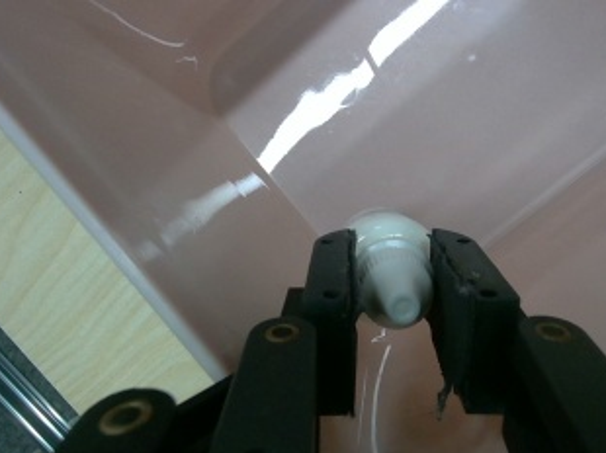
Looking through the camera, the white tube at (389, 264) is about 0.09 m away.
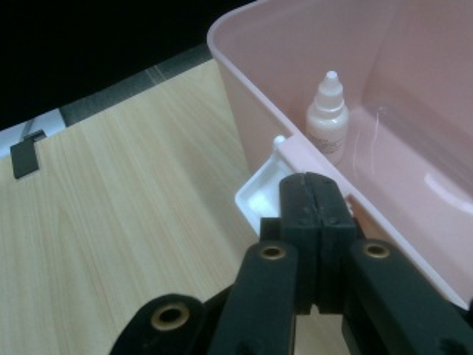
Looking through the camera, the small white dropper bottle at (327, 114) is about 0.22 m away.
